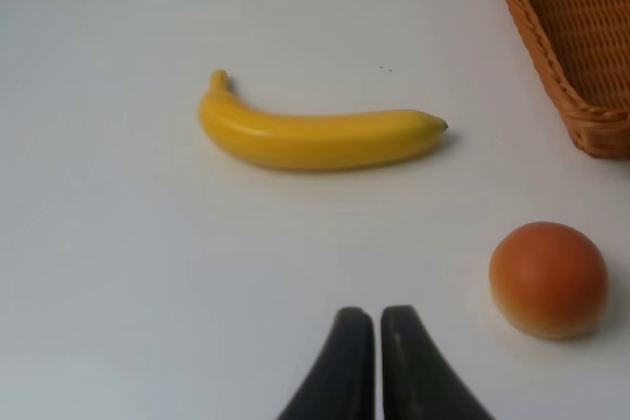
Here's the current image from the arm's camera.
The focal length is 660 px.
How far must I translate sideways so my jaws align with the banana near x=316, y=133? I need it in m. left: 0.029
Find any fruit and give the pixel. x=547, y=278
